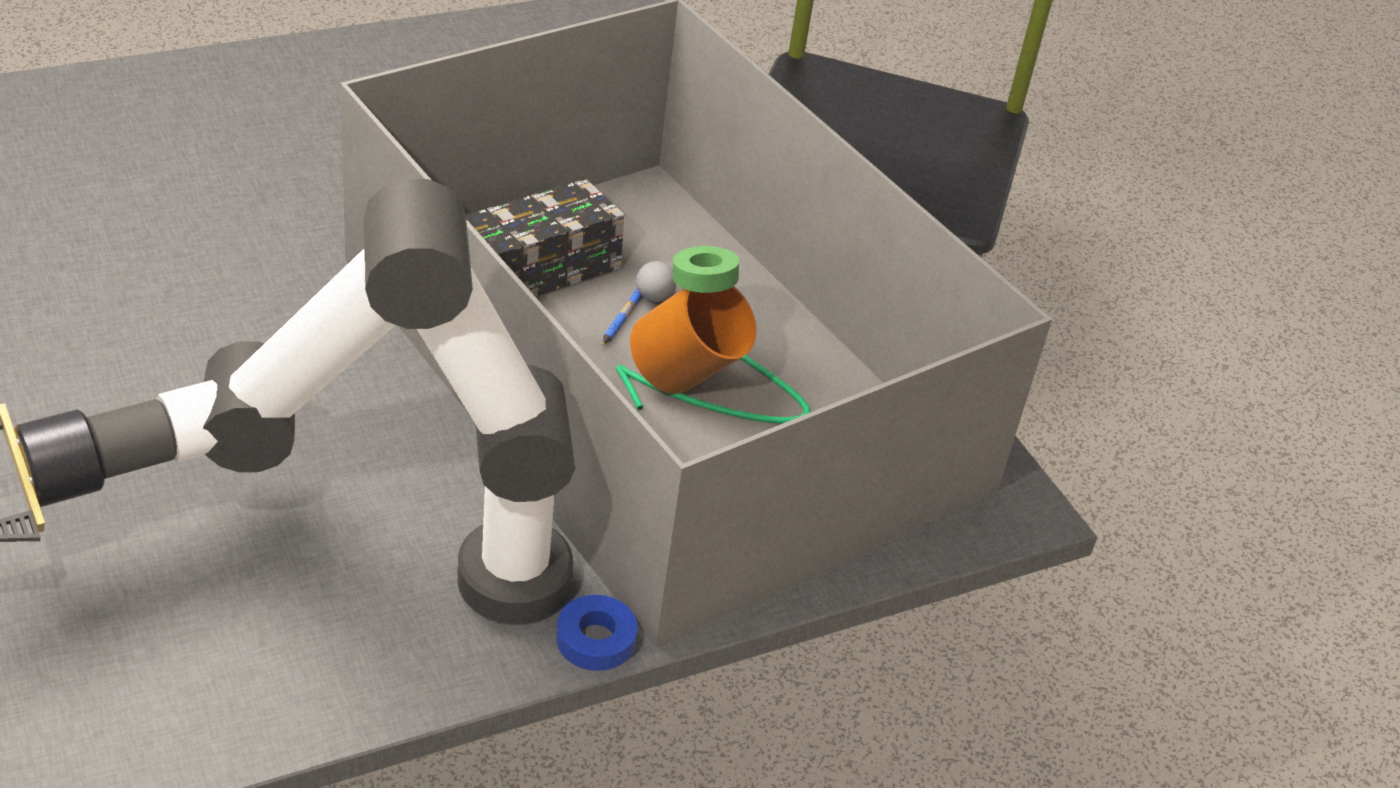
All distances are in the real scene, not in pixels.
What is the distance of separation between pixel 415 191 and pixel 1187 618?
1.859 meters

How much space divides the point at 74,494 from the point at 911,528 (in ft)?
2.448

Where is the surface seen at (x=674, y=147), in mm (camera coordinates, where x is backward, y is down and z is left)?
(-2033, -280, 29)

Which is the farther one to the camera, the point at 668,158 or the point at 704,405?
the point at 668,158

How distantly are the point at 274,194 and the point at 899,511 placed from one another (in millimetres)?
791

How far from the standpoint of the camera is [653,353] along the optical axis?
5.696ft

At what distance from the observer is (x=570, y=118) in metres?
1.945

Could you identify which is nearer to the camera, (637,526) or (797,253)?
(637,526)

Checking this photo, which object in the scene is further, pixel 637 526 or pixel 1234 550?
pixel 1234 550

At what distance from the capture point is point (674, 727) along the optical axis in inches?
100.29

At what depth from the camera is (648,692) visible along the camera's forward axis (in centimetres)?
258.8

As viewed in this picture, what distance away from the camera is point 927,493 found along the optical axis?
5.447 feet

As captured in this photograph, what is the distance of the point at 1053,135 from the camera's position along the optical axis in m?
3.797

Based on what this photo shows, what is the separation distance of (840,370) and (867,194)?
19.3cm

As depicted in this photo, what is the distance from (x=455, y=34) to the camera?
2.238 m

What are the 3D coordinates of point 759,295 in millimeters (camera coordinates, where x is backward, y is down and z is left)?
(-1918, -106, -64)

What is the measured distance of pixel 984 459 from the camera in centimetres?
168.3

